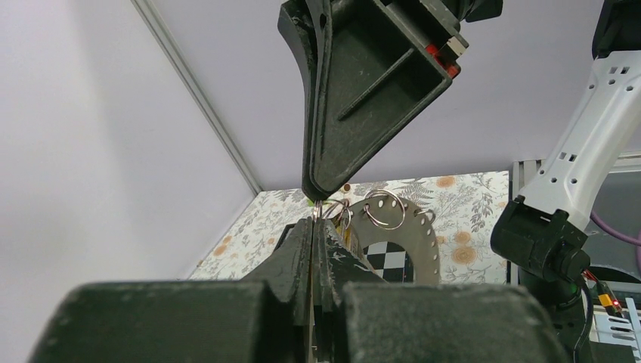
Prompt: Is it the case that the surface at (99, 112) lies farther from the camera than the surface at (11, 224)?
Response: yes

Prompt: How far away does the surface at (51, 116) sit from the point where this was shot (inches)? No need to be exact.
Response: 25

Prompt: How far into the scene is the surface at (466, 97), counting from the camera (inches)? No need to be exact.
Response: 25

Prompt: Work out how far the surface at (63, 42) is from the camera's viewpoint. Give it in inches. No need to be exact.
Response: 26

